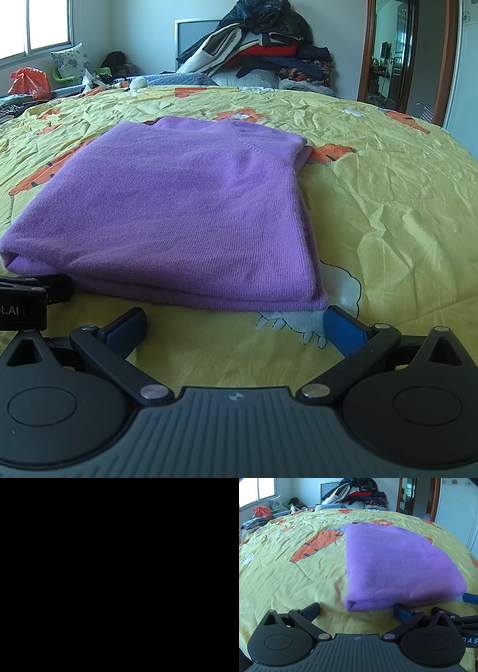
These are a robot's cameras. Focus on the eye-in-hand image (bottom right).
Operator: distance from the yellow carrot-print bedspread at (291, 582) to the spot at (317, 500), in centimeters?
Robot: approximately 286.3 centimeters
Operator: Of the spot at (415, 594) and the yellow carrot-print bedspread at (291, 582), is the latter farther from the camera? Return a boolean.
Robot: true
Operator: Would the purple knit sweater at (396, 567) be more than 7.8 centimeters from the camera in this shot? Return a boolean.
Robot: true
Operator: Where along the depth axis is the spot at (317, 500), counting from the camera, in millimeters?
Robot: approximately 2127 millimeters
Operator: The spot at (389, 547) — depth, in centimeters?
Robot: approximately 20.1 centimeters
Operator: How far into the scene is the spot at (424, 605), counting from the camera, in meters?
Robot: approximately 0.142 meters
